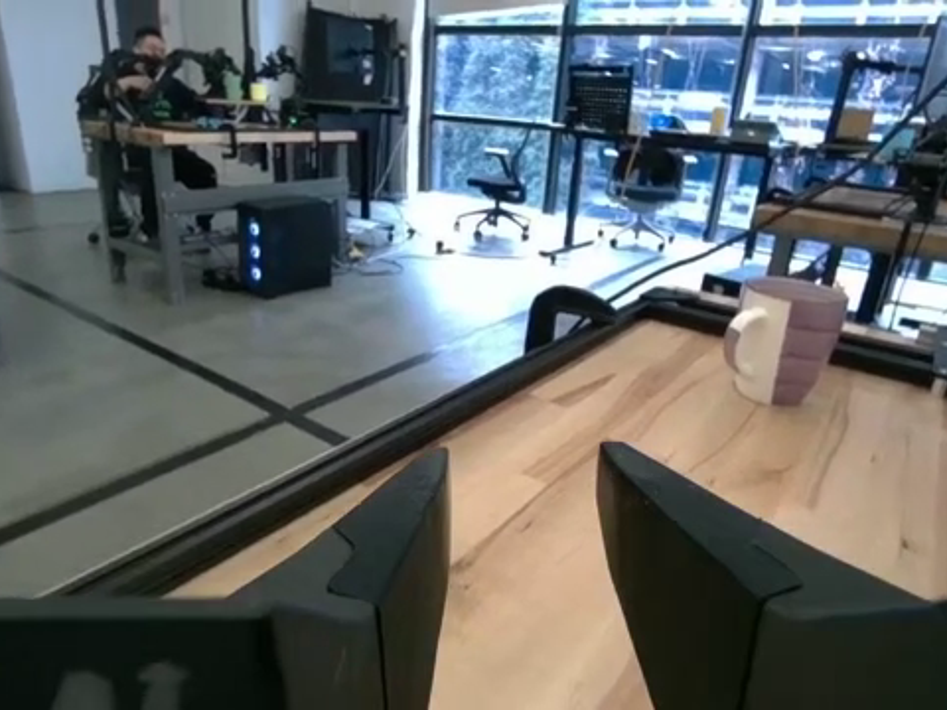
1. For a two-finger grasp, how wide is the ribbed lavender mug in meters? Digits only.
0.10
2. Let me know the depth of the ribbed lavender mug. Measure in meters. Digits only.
0.54
